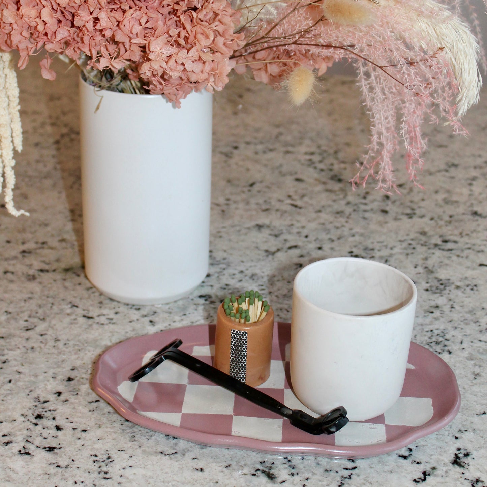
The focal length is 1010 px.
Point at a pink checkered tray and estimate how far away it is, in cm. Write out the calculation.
Location: (253, 422)
Edges: (95, 384), (452, 419)
Apparent size = √((452 − 95)² + (419 − 384)²) = 359 px
True size ≈ 27.8 cm
Depth = focal length × true size / apparent size = 1010 × 27.8 / 359 = 78.2 cm
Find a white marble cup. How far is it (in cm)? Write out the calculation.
Location: (351, 335)
Edges: (349, 418), (356, 259)
Apparent size = √((356 − 349)² + (418 − 259)²) = 159 px
True size ≈ 11.8 cm
Depth = focal length × true size / apparent size = 1010 × 11.8 / 159 = 75.0 cm
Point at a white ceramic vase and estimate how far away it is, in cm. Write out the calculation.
Location: (145, 192)
Edges: (142, 95), (149, 304)
Apparent size = √((149 − 142)² + (304 − 95)²) = 209 px
True size ≈ 17.9 cm
Depth = focal length × true size / apparent size = 1010 × 17.9 / 209 = 86.5 cm
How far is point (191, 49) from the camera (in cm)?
73.4
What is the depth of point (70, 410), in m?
0.780
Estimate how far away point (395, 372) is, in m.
0.749
